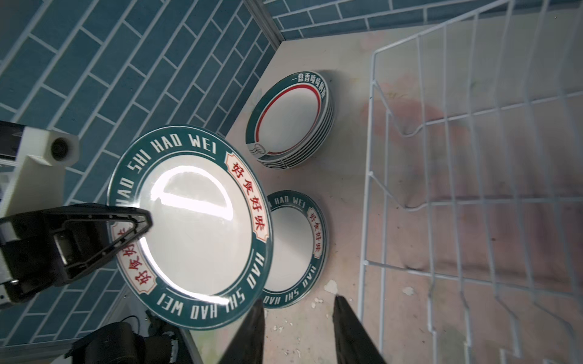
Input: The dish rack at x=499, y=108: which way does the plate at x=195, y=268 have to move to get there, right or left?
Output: Right.
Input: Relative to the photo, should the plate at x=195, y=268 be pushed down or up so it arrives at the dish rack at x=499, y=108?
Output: Up.
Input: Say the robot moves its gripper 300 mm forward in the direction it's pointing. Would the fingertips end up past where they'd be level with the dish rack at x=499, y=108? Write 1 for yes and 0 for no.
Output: 1
